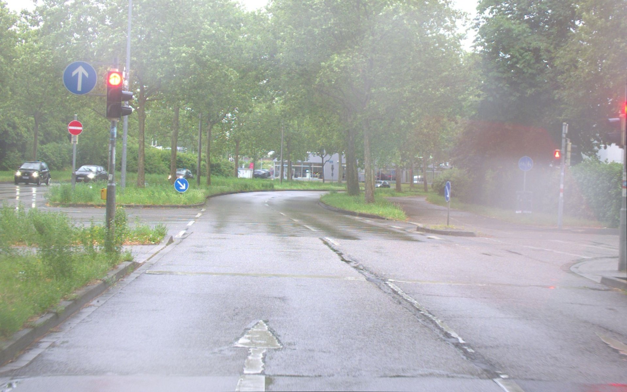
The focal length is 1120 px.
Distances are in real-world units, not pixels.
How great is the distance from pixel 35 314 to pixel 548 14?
5449 centimetres

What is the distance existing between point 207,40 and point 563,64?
688 inches

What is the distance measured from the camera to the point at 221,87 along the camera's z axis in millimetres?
58562

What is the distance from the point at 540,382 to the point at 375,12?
4465 centimetres

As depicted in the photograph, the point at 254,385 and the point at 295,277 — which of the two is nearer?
the point at 254,385

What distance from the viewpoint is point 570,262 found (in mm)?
22775

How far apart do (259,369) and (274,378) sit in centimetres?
35

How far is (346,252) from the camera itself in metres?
22.8

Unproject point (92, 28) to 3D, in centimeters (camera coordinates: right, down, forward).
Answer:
(-1059, -786, 5410)

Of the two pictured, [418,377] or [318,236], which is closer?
[418,377]

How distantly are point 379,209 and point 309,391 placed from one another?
133 ft

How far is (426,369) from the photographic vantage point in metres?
8.90

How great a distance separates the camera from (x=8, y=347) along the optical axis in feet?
28.4

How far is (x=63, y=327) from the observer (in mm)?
10657

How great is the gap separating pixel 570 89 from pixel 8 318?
47.6m

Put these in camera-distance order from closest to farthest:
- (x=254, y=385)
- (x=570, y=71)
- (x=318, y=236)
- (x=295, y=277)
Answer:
(x=254, y=385), (x=295, y=277), (x=318, y=236), (x=570, y=71)

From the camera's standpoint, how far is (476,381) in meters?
8.27

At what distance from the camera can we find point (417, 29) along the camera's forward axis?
164 feet

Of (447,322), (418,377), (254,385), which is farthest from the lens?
(447,322)

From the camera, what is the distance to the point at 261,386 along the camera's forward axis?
8.01 metres

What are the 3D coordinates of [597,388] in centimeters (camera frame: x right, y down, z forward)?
(212, 145, 829)

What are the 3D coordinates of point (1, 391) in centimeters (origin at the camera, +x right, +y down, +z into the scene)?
(-233, 149, 840)

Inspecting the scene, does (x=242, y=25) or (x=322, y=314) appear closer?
(x=322, y=314)
